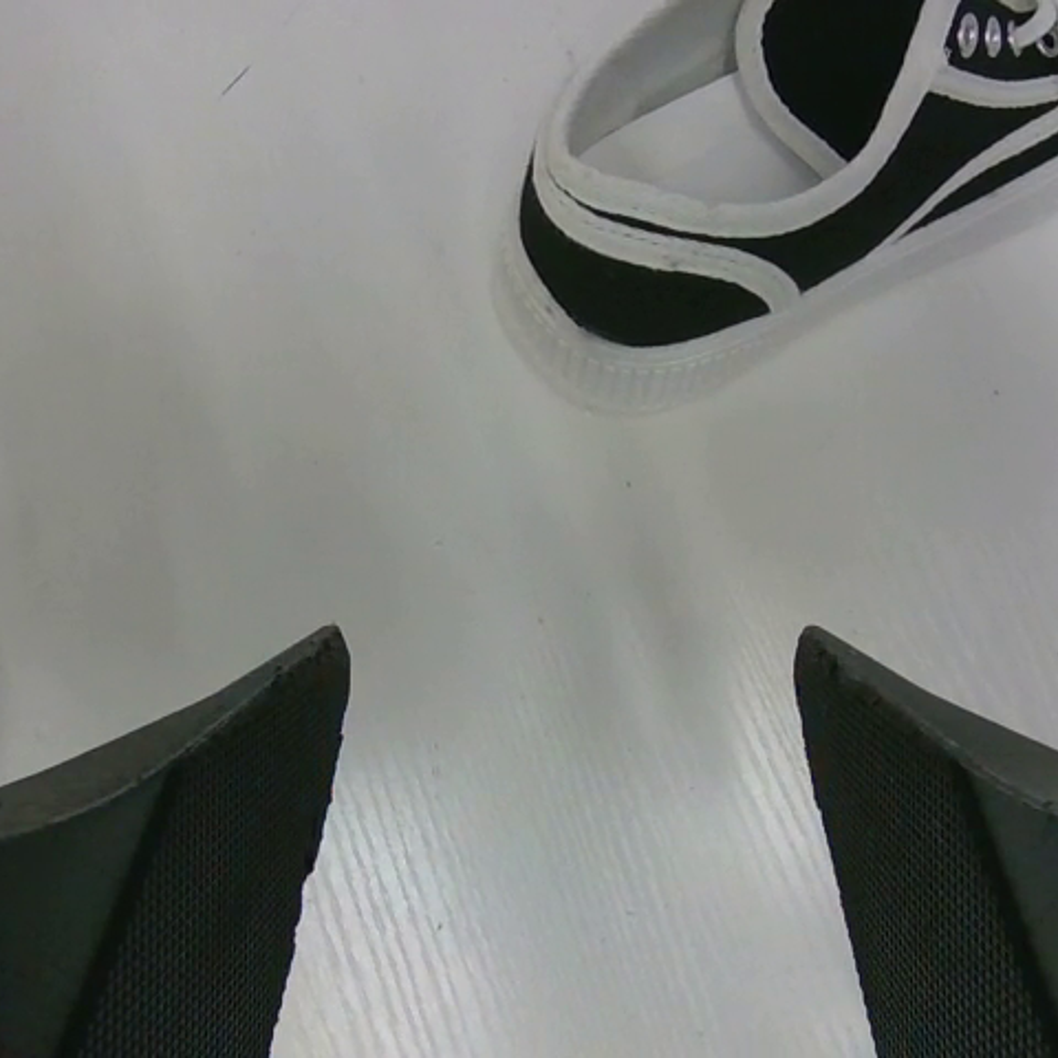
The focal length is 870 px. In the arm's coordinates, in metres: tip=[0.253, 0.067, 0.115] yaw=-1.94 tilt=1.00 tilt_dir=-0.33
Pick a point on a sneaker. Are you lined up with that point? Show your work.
Sneaker: pixel (761, 164)
Where the gripper would land if lowered vertically: (593, 651)
Gap right in the image ≈ 0.047 m
Gap up in the image ≈ 0.129 m
Image right, in the arm's axes = (cos(yaw), sin(yaw)) = (cos(-1.94), sin(-1.94)) = (-0.361, -0.933)
Image up, in the arm's axes = (-sin(yaw), cos(yaw)) = (0.933, -0.361)
Move = gap right × image right + gap up × image up = 0.047 × (-0.361, -0.933) + 0.129 × (0.933, -0.361) = (0.103, -0.090) m
Goal = tip + move = (0.253, 0.067) + (0.103, -0.090) = (0.356, -0.023) m
Distance to move = √(0.103² + (-0.090)²) = 0.137 m
Lined up (within 0.02 m)? 0.137 ≥ 0.02, so no
